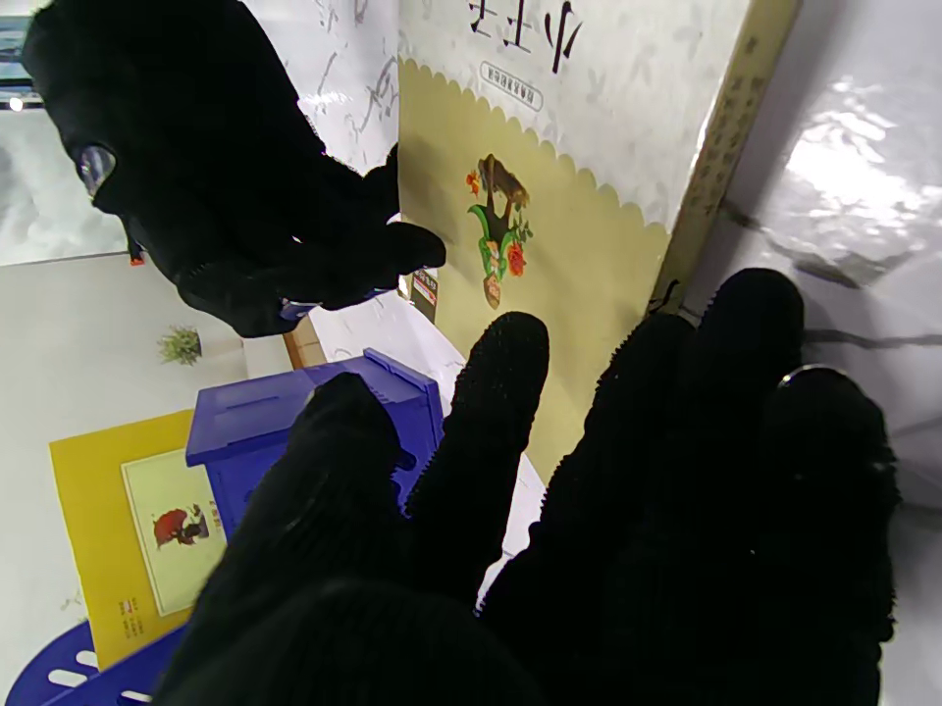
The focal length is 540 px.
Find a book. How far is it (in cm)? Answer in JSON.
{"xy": [134, 498], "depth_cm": 34.3}
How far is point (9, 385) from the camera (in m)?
0.803
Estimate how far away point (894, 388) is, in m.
0.087
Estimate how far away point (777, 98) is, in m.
0.093
